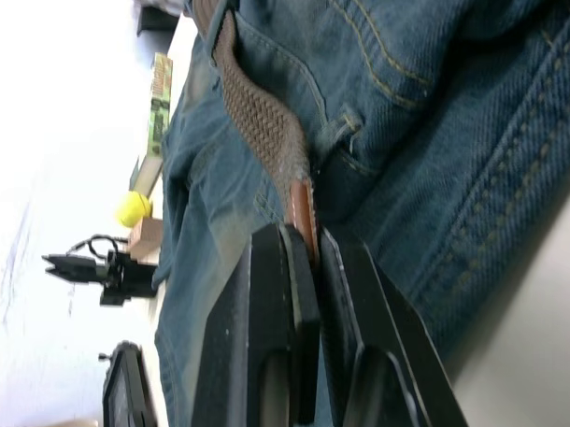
From the camera's viewpoint, the closer of the spot at pixel (530,390) and the spot at pixel (102,368) is the spot at pixel (530,390).
Between the spot at pixel (102,368) and the spot at pixel (146,147), the distance is 363 millimeters.
Checking the spot at pixel (93,373) against the spot at pixel (305,16), the farther from the camera turns out to be the spot at pixel (93,373).
